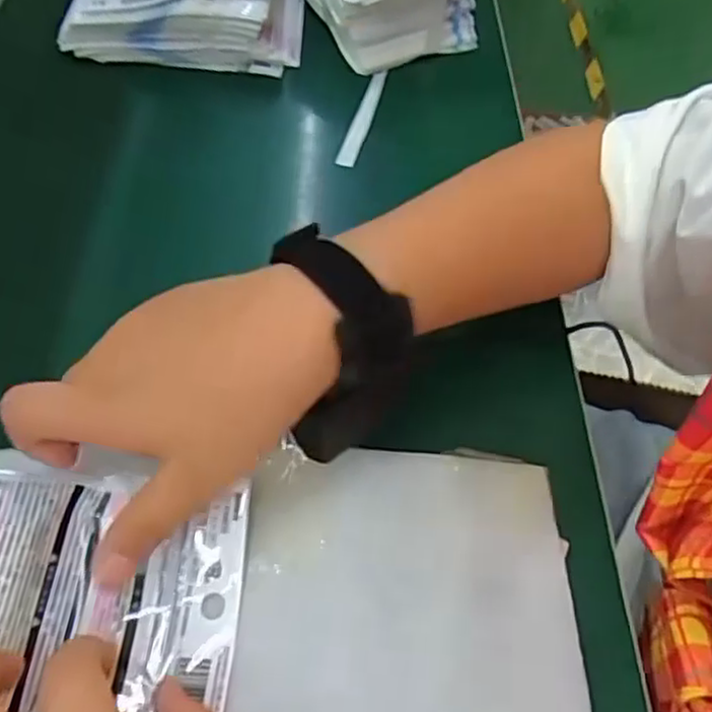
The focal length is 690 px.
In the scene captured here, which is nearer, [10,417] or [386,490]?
[10,417]

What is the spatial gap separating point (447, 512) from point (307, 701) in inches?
3.70

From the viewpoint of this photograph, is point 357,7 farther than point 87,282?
No

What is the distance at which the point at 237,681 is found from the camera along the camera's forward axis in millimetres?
276

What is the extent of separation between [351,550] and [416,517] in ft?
0.105

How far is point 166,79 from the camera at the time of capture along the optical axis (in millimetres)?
502

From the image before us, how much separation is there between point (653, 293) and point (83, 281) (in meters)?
0.471

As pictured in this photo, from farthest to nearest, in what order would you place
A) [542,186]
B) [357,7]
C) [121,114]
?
[121,114]
[357,7]
[542,186]

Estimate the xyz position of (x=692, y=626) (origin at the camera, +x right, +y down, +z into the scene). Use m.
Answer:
(0.146, 0.116, 0.308)

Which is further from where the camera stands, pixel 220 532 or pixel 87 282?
pixel 87 282

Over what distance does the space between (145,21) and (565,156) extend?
327 millimetres

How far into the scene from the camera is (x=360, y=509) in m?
0.310

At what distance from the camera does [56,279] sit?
60.0 cm

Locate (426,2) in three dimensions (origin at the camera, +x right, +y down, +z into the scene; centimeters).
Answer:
(5.2, -25.8, 48.7)

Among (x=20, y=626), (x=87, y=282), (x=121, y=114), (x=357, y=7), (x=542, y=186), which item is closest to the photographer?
(x=20, y=626)

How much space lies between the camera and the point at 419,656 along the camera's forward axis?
0.963 feet

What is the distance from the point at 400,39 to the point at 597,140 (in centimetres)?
24.0

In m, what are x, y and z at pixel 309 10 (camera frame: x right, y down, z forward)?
(-0.037, -0.276, 0.536)

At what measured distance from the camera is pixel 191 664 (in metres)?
0.279

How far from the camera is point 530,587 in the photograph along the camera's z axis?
306 millimetres

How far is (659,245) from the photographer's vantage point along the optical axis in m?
0.304

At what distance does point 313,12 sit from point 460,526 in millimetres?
416

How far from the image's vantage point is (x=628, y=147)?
0.308m
